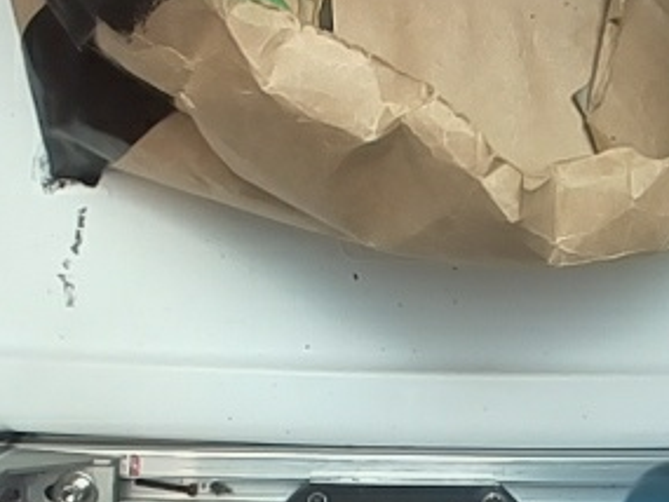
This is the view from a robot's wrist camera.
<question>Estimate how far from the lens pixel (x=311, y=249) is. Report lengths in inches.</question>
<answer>11.7</answer>
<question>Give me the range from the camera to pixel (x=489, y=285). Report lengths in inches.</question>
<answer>11.7</answer>
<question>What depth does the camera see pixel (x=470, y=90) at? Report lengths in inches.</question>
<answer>11.6</answer>
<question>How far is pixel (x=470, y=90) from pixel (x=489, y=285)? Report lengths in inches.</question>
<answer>2.9</answer>
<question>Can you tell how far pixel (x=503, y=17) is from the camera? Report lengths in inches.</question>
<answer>11.7</answer>
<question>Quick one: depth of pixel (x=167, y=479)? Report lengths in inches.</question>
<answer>11.7</answer>
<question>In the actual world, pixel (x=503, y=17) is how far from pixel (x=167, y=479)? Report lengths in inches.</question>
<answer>8.6</answer>
